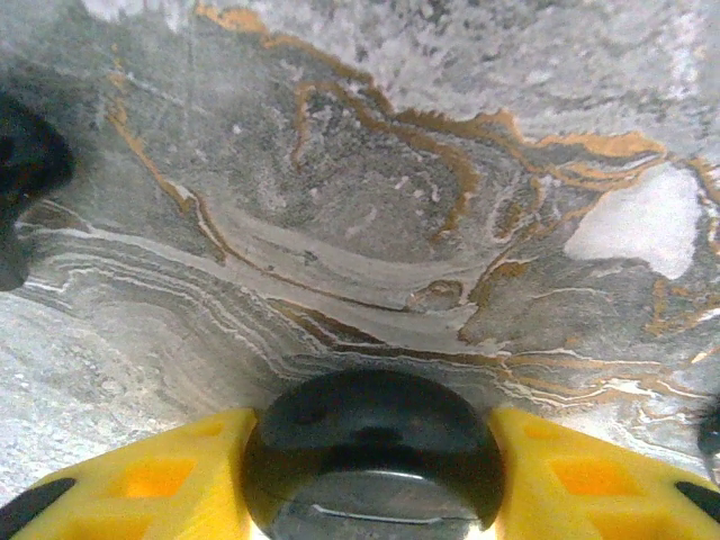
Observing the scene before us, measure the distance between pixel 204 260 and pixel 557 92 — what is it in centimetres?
5.7

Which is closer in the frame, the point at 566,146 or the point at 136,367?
the point at 566,146

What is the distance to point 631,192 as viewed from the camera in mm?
64

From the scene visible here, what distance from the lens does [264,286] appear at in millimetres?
74

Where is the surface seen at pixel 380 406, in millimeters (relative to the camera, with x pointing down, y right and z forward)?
(22, 2, 71)

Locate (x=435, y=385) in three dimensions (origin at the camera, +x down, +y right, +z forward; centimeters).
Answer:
(2.0, 1.2, 7.8)

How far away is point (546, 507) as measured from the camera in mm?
58

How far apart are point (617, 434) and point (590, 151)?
68 millimetres

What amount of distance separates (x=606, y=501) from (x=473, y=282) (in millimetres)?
35

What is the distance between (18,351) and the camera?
0.083 metres

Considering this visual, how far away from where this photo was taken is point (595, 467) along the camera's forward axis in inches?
2.61

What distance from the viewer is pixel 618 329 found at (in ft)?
0.259

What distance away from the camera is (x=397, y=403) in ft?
0.236

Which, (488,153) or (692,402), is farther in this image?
(692,402)

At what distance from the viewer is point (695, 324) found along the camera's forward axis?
78 millimetres

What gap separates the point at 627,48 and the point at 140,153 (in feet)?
0.214
